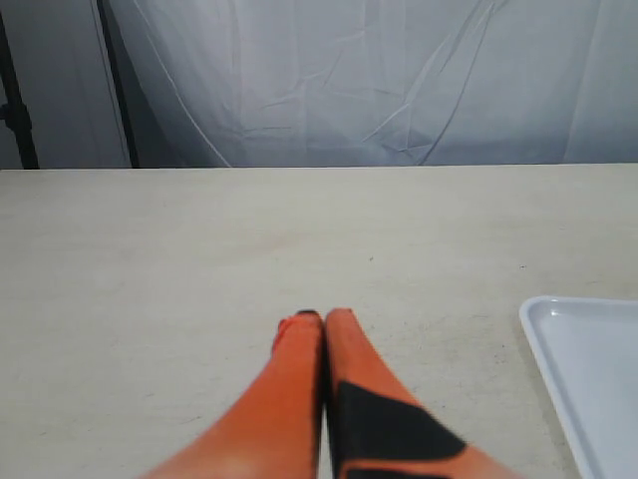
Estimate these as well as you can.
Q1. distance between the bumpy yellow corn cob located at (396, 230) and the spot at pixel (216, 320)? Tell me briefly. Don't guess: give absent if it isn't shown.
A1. absent

Q2. depth of the tray
Tell me briefly. Don't guess: give absent if it isn't shown.
A2. About 0.377 m from the camera.

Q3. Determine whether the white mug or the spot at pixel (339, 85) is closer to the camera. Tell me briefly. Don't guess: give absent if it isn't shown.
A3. absent

